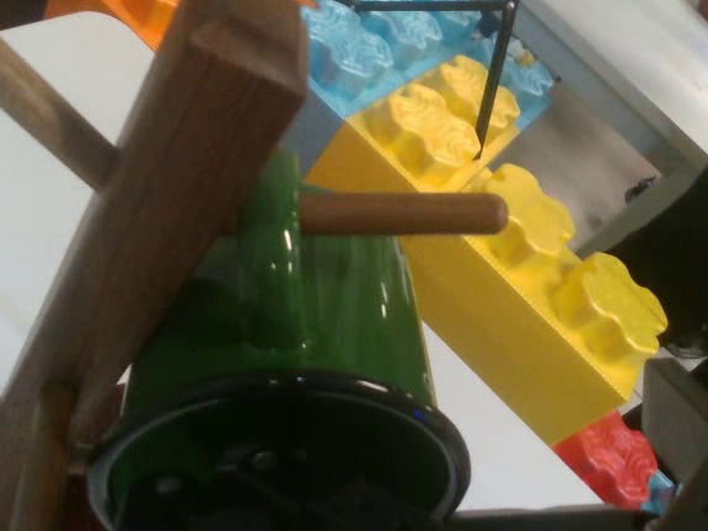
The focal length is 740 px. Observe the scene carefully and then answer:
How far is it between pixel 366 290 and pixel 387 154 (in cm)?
67.2

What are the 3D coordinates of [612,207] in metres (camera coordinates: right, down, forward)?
(0.676, -0.153, 1.964)

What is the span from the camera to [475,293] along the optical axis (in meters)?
0.833

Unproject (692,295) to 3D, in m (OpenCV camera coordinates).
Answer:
(0.403, 0.036, 0.898)

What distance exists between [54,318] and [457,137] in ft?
2.426

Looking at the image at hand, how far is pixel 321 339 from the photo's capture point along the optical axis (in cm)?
15.8

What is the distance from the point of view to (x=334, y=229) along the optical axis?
0.520 feet

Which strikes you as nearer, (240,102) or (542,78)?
(240,102)

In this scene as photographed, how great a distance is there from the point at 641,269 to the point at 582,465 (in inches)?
10.15

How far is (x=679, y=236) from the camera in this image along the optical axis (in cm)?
90.8

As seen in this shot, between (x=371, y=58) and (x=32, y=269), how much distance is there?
1.799ft

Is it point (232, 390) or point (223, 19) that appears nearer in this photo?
point (223, 19)

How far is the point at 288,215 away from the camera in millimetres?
152

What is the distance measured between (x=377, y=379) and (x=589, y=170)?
6.528 ft

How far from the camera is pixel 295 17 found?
0.127 m

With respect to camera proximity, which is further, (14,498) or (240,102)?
(14,498)

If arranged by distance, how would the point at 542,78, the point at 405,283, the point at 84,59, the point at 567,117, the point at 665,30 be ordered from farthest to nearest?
the point at 567,117 → the point at 665,30 → the point at 542,78 → the point at 84,59 → the point at 405,283

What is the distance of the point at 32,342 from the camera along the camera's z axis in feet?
0.589

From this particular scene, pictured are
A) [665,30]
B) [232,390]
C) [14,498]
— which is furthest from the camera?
[665,30]

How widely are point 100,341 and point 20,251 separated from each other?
0.291 meters

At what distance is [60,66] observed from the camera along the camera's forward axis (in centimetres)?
52.9

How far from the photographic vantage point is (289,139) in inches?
34.84

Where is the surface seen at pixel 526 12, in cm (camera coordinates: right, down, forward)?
(25.9, -38.0, 112.8)
